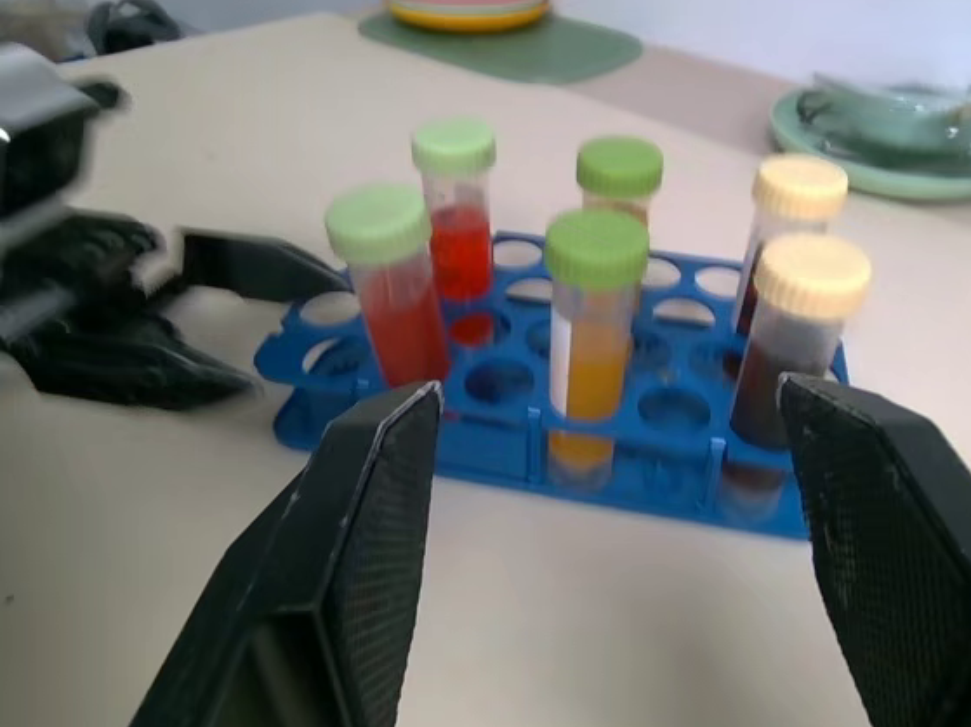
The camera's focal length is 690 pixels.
Prompt: Is it true that the blue rack seen at (685, 465) is anywhere but the left half of the image?
Response: yes

Prompt: Is the strip of image to the left of the blue rack seen at (685, 465) narrower than the strip to its right?
Response: no

